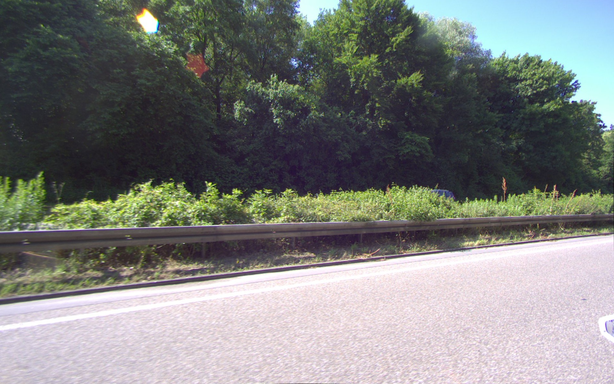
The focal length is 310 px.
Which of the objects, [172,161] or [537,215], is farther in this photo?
[172,161]

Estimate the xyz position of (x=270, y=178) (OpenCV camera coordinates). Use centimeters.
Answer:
(-334, -128, 2702)

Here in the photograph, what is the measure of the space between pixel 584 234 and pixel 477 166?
1213 inches

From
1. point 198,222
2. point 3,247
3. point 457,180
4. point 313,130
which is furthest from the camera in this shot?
point 457,180

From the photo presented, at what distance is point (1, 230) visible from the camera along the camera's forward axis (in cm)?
457

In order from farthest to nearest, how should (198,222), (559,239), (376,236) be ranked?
(559,239), (376,236), (198,222)

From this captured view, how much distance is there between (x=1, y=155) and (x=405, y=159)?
106 ft

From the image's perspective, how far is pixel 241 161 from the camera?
79.9ft

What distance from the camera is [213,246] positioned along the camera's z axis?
22.3 feet

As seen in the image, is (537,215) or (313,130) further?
(313,130)

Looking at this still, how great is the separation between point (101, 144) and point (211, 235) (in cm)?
1769

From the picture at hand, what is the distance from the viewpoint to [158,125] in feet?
69.6

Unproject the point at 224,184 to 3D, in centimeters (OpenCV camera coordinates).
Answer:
(-620, -67, 2314)

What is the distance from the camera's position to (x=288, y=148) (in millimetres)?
23429

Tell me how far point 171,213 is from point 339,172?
78.8 feet

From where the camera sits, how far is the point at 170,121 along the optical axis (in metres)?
19.2

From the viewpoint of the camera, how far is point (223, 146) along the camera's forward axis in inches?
1049

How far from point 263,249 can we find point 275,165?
18519mm

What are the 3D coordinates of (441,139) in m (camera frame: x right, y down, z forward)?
(14.73, -5.86, 34.98)

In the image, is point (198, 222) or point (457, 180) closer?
point (198, 222)

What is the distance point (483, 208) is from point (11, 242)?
12.4m

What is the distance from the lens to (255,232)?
255 inches

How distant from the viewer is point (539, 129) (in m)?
42.3
